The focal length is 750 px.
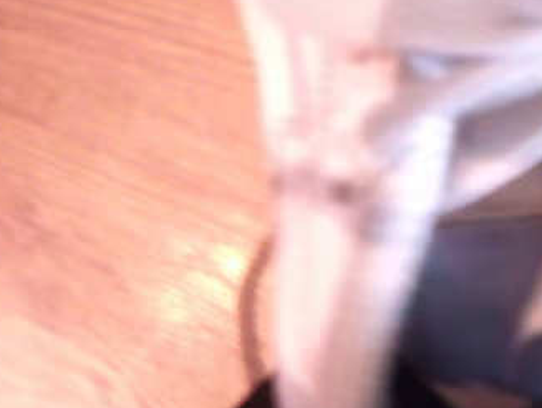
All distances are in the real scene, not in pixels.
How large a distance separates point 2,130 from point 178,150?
0.155 feet

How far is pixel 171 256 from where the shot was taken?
186 mm

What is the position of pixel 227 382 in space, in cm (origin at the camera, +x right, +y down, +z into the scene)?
(-1.0, 4.3, 18.2)

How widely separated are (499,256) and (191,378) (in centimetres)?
8.8

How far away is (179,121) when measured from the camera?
0.604ft

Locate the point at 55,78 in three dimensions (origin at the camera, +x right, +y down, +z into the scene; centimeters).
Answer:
(-5.3, -3.1, 19.3)

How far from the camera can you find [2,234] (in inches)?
7.81

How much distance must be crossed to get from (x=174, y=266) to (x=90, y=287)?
0.023 m

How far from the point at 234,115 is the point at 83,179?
42 millimetres

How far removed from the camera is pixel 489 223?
0.129 meters

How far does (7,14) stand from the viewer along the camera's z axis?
0.643 ft

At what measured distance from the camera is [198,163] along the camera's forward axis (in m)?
0.183

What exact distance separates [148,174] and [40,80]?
0.037m

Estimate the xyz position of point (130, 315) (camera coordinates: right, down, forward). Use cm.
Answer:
(-3.5, 2.8, 18.9)

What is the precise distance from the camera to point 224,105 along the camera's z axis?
0.181 meters

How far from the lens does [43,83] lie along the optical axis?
0.636 feet

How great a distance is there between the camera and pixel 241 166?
0.180m

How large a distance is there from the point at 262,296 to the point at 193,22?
6.7 centimetres
